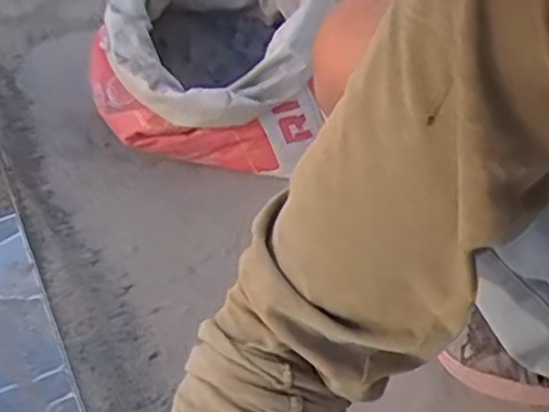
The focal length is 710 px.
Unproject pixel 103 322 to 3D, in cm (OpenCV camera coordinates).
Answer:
(-17.7, 12.2, 74.4)

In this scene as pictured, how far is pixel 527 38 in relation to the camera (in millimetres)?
209

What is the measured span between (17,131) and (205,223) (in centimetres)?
30.6

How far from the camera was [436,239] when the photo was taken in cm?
28.1

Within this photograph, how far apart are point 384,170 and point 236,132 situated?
0.58m

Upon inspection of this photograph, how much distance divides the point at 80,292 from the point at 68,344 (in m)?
0.07

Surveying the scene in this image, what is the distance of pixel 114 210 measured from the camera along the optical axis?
882 mm

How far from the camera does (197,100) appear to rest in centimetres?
80.6

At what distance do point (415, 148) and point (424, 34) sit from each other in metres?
0.04

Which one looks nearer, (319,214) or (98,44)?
(319,214)

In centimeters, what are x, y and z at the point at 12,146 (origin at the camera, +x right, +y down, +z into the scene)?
(-33.7, -7.6, 94.3)

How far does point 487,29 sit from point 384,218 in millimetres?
93

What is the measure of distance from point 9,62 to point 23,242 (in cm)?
41.0

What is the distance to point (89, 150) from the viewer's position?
3.120 feet

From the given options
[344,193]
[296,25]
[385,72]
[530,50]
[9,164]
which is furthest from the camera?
[9,164]

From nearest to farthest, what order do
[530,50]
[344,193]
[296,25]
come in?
[530,50], [344,193], [296,25]

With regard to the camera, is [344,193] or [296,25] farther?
[296,25]

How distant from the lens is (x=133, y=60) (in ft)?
2.76

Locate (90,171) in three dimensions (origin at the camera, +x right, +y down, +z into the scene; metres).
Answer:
(-0.233, -0.043, 0.922)

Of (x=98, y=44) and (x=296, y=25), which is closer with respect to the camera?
(x=296, y=25)

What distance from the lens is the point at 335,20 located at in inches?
18.04

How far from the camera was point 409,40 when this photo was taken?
0.25 m

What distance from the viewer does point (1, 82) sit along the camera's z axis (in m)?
1.06
